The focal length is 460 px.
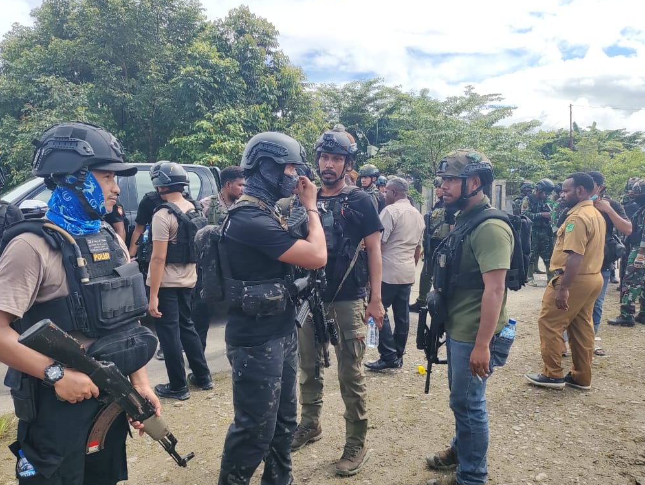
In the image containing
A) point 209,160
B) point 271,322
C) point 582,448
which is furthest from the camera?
point 209,160

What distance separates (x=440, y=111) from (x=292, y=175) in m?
20.2

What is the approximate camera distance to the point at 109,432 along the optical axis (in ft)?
6.16

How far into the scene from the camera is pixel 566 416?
400cm

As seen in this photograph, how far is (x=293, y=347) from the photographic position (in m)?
2.52

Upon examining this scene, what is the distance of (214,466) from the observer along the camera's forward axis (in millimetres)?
3111

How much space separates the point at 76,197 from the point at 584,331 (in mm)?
4451

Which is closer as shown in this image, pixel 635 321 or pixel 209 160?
pixel 635 321

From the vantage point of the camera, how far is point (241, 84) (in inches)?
575

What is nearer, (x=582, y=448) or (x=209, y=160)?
(x=582, y=448)

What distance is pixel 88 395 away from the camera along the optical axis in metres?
1.63

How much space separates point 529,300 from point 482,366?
6128 millimetres

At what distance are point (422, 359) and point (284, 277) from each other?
3.42 m

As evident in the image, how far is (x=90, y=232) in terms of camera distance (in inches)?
72.7

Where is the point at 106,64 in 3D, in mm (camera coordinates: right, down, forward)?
(-7802, -6418, 16260)

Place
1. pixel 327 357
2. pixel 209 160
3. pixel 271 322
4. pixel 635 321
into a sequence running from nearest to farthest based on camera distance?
pixel 271 322
pixel 327 357
pixel 635 321
pixel 209 160

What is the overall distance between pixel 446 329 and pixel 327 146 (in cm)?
145

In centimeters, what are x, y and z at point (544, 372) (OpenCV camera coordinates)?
(219, 129, 460)

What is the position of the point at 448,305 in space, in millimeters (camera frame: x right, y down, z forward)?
(781, 392, 2879)

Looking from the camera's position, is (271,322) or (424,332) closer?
(271,322)

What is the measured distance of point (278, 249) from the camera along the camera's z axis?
7.26 feet

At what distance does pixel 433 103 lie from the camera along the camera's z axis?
70.3 ft

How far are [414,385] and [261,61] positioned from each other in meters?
13.4
